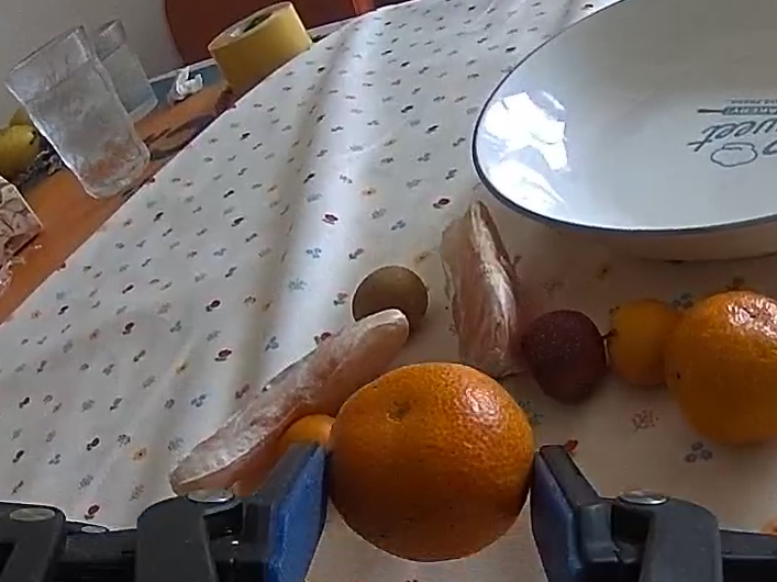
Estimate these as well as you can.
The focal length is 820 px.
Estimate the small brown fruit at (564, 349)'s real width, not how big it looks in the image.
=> 0.022 meters
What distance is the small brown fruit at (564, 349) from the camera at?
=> 0.231 meters
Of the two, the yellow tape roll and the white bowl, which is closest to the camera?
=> The white bowl
